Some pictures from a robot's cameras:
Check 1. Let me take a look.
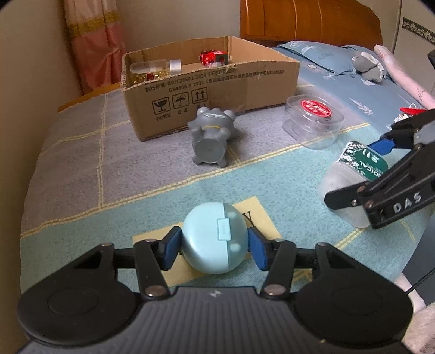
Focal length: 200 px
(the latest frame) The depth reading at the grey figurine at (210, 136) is 19 cm.
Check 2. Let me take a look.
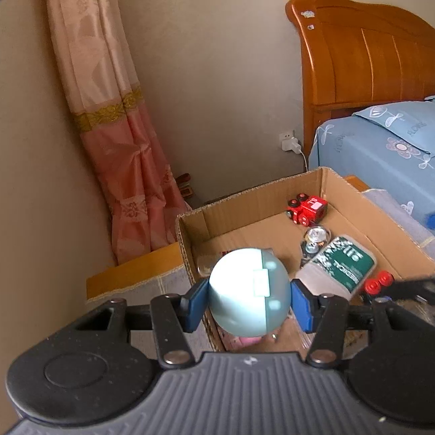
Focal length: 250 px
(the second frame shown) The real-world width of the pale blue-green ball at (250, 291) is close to 5 cm.
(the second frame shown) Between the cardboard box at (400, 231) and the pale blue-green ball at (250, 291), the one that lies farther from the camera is the cardboard box.
